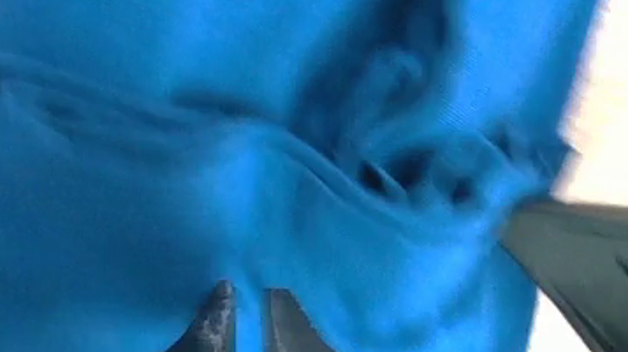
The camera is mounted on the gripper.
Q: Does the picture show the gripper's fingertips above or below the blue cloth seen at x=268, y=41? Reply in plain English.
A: The gripper's fingertips appear below the blue cloth seen at x=268, y=41 in the picture.
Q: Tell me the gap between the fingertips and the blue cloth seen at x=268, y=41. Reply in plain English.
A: roughly 5.8 cm
